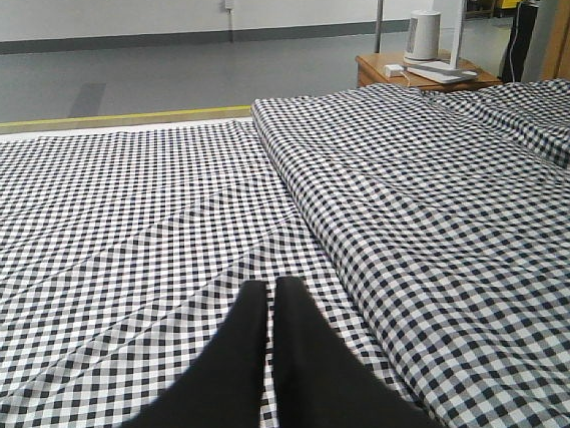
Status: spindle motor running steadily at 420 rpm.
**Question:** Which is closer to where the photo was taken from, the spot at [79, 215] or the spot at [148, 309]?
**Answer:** the spot at [148, 309]

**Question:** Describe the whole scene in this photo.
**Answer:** A black-and-white checked cloth covers most of the view, with a raised or folded section on the right. A dark, blurry shape pokes in from the bottom edge. In the background there is a grey area, a yellow strip, and a whitish cylindrical object on a brown wooden piece.

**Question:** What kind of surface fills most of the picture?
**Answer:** Most of the picture is filled by a cloth with a small black-and-white check pattern.

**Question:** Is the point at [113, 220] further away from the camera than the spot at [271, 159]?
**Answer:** no

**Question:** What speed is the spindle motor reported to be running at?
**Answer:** 420 rpm

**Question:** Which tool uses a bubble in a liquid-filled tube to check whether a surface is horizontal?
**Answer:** A spirit level

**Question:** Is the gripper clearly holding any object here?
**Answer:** No, no object can be seen held by the dark shape at the bottom edge.

